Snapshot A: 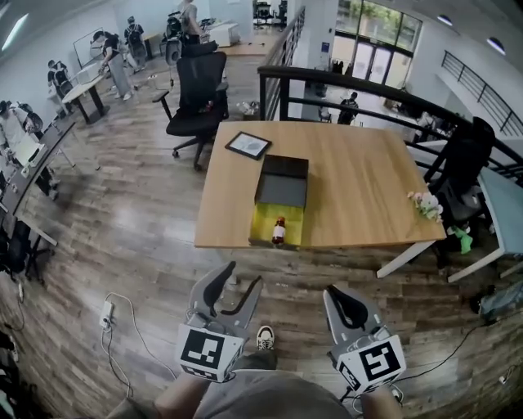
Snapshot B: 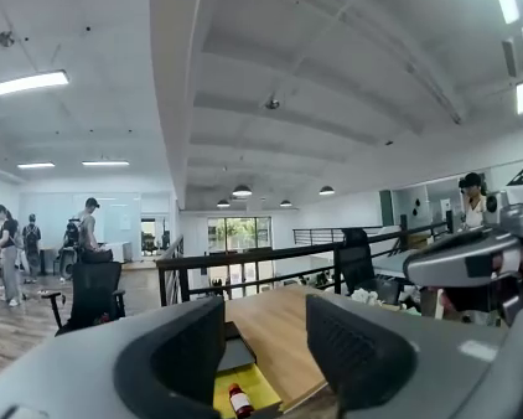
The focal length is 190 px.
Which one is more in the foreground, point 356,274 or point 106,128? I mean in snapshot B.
Point 356,274
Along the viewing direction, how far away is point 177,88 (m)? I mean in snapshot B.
Roughly 1.118 metres
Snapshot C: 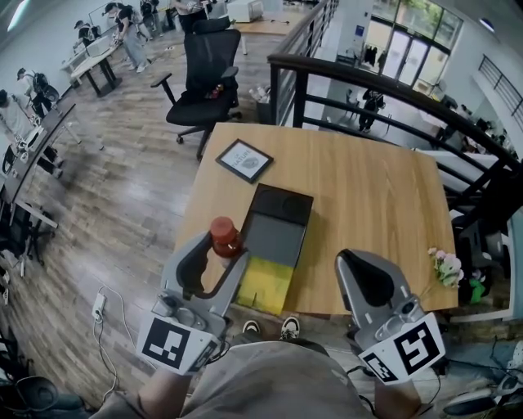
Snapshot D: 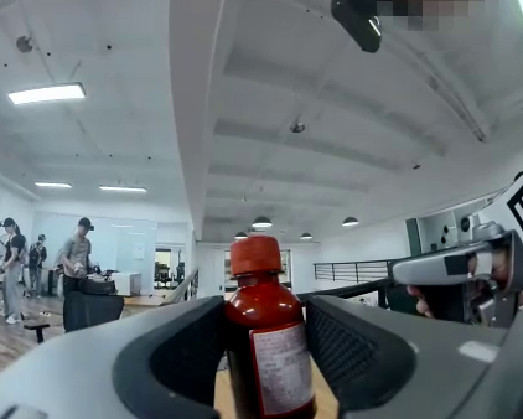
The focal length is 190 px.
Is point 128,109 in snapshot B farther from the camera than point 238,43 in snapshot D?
Yes
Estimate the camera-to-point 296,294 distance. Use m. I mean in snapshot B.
Roughly 1.156 metres
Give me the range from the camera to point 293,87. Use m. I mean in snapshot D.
Roughly 2.530 metres
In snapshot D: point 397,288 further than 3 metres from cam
No
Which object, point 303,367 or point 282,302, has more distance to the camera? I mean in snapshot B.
Point 282,302
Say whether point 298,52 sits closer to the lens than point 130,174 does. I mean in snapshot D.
Yes
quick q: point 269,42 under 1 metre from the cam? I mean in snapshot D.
No
